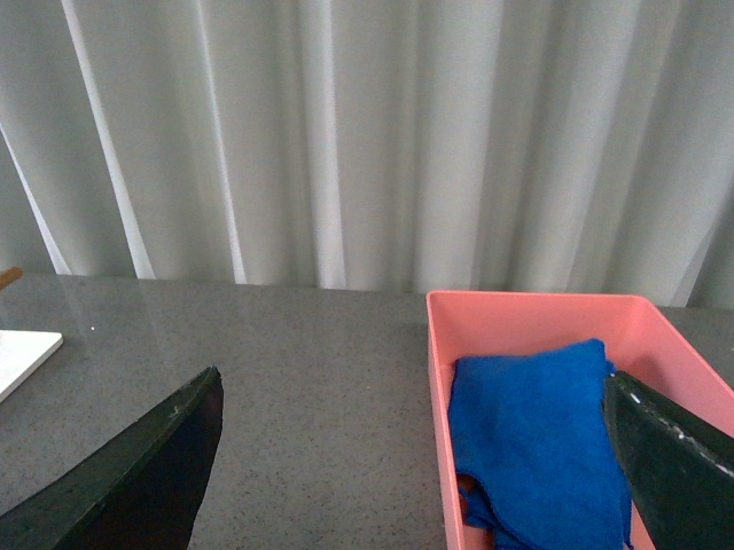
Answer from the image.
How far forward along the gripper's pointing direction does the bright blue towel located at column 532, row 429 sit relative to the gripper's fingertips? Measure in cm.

21cm more.

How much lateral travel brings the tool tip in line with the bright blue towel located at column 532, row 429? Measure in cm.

14cm right, approximately.

